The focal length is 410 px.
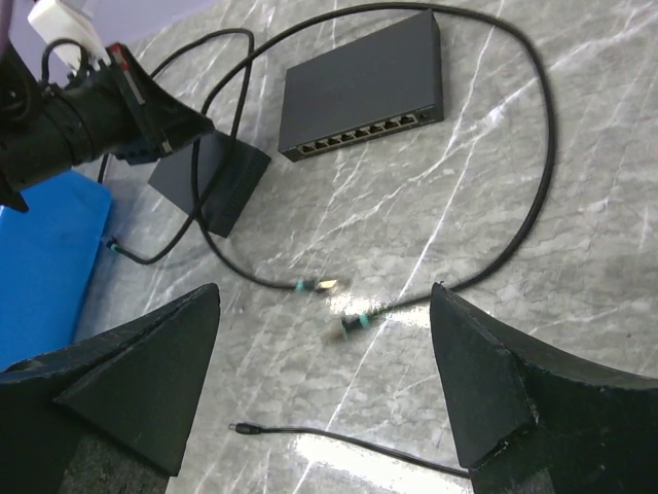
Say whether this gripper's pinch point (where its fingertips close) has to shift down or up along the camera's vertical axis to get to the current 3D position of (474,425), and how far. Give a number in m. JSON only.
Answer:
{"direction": "down", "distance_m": 0.026}

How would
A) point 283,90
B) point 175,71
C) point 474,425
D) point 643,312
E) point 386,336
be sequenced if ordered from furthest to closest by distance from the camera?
1. point 175,71
2. point 283,90
3. point 386,336
4. point 643,312
5. point 474,425

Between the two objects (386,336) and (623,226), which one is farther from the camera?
(386,336)

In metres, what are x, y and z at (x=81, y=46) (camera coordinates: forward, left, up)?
(0.329, 0.210, 0.163)

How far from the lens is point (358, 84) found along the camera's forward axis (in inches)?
14.39

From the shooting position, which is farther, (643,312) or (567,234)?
(567,234)

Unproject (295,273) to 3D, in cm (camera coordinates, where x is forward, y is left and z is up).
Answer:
(37.2, 3.8, -2.6)

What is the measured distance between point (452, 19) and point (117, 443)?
15.84 inches

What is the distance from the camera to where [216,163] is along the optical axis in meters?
0.443

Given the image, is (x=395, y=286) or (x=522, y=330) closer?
(x=522, y=330)

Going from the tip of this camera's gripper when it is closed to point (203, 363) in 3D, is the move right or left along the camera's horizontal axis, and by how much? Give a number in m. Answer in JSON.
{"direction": "left", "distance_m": 0.038}

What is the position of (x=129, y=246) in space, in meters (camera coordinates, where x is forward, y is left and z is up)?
(0.535, 0.276, -0.002)

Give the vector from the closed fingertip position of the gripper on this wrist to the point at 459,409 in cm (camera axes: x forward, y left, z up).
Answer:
(-3.8, -3.9, -2.7)

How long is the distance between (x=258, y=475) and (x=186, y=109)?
1.147ft

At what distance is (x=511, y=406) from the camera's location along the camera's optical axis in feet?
0.256

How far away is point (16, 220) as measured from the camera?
45.6 centimetres

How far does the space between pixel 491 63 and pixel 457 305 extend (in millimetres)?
284

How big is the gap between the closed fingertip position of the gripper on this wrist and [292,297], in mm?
221

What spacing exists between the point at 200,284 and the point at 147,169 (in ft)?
0.768

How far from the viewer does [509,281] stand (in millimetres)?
272

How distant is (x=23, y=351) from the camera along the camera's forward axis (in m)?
0.476

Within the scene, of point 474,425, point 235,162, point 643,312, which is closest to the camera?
point 474,425

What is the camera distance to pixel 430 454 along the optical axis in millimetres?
266

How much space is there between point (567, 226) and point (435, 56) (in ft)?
0.580

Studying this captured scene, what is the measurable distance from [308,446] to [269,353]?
0.085 metres

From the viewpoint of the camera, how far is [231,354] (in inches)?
15.10

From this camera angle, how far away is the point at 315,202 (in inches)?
15.14
